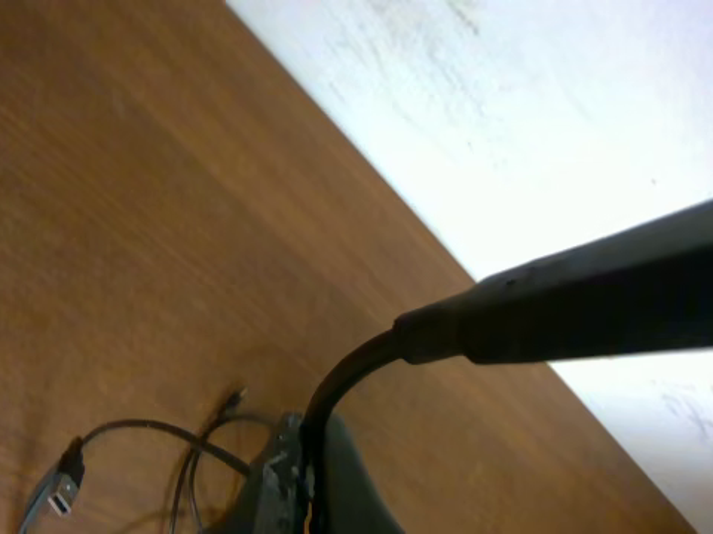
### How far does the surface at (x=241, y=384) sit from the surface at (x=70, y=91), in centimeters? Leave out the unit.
25.4

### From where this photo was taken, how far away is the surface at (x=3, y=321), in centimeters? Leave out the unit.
28.0

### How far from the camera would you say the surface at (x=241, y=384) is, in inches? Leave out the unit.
15.0

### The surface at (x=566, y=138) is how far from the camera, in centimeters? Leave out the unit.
43.2

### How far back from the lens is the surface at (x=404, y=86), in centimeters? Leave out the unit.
44.7

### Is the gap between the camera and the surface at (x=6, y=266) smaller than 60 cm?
Yes

